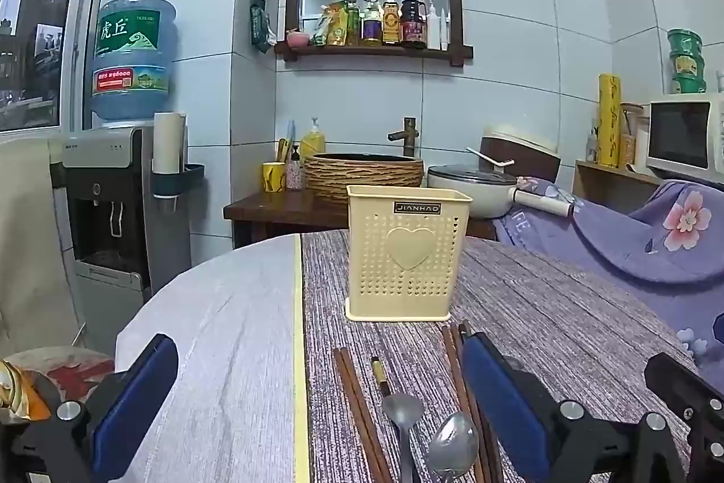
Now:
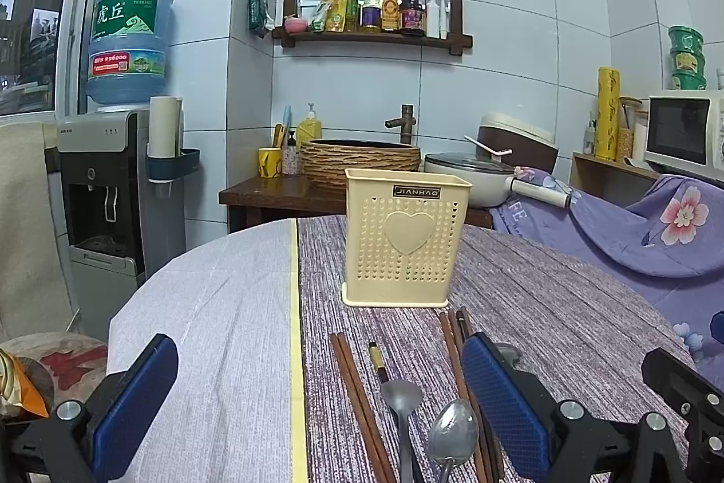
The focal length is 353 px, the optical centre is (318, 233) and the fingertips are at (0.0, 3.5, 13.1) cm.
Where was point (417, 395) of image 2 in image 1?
[419, 408]
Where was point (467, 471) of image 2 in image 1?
out of view
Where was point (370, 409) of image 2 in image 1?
[371, 422]
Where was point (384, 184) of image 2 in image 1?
[385, 200]
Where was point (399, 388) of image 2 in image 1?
[400, 402]
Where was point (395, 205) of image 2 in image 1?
[397, 221]
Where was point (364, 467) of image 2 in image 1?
[366, 479]
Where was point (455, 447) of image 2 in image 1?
[455, 459]
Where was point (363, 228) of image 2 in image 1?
[366, 244]
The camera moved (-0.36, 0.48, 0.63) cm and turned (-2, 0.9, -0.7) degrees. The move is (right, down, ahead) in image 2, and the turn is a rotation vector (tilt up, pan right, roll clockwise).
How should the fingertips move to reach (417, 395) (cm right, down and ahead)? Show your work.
In image 1: (419, 408)
Lens distortion: too large to triangulate
Depth ≈ 26.1 cm
Right of the camera ≈ 8.2 cm
Down from the camera ≈ 13.3 cm
Offset = (right, down, depth) - fingertips = (8.2, 13.3, 26.1) - (0.0, 3.5, 13.1) = (8.2, 9.8, 13.0) cm
Would closing now pinch that exact spot? no
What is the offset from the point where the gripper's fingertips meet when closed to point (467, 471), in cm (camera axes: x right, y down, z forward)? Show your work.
In image 1: out of view, so can't triangulate
Depth ≈ 18.8 cm
Right of the camera ≈ 10.4 cm
Down from the camera ≈ 16.6 cm
Offset = (right, down, depth) - fingertips = (10.4, 16.6, 18.8) - (0.0, 3.5, 13.1) = (10.4, 13.1, 5.7) cm
Would closing now pinch that exact spot? no
